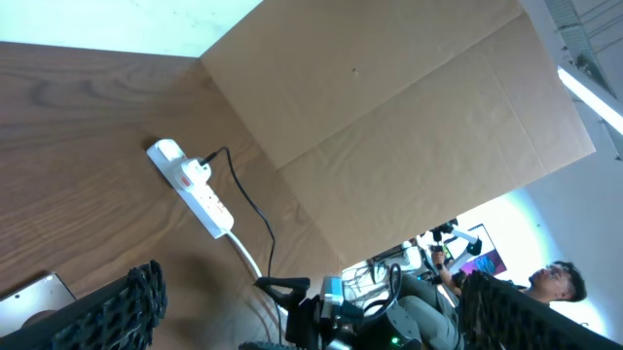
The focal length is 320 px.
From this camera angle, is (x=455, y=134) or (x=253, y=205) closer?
(x=253, y=205)

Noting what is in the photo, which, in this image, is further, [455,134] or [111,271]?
[455,134]

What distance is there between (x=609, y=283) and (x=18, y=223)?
4.71 m

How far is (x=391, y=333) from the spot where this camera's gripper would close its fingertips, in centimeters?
38.4

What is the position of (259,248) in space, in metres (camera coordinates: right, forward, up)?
(-0.121, 0.707, -0.163)

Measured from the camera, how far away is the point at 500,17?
2.464 feet

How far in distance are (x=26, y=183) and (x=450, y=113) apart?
0.87 metres

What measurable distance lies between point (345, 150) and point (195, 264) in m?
0.56

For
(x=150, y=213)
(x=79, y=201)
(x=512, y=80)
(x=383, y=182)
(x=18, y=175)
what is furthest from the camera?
(x=383, y=182)

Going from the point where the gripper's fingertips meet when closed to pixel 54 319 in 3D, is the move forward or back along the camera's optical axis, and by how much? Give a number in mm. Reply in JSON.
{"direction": "back", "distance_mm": 32}

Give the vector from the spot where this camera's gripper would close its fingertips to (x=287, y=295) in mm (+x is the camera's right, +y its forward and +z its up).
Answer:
(-39, 391, -150)

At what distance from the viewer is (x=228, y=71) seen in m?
0.93

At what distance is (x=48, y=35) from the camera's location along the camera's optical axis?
47.8 centimetres

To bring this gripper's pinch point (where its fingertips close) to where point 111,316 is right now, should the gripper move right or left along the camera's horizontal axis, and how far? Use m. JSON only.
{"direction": "left", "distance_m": 0.048}

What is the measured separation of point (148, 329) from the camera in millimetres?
93

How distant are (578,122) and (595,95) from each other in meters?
2.36

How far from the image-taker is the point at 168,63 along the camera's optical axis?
779mm

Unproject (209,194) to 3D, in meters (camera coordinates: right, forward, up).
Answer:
(-0.196, 0.596, -0.037)

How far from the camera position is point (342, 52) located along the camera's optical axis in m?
0.85

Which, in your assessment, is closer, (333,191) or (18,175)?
(18,175)

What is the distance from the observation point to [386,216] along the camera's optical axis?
983 mm

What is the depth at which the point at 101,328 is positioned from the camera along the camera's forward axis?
7.3cm

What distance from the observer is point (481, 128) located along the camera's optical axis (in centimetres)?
84.6

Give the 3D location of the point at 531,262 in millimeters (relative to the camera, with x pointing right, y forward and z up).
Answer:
(2393, 3430, -949)

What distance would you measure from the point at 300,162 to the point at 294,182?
0.07m

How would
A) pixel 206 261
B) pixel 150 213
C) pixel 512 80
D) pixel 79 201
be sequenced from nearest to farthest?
pixel 79 201 < pixel 150 213 < pixel 206 261 < pixel 512 80

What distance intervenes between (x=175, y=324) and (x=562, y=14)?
132.76 inches
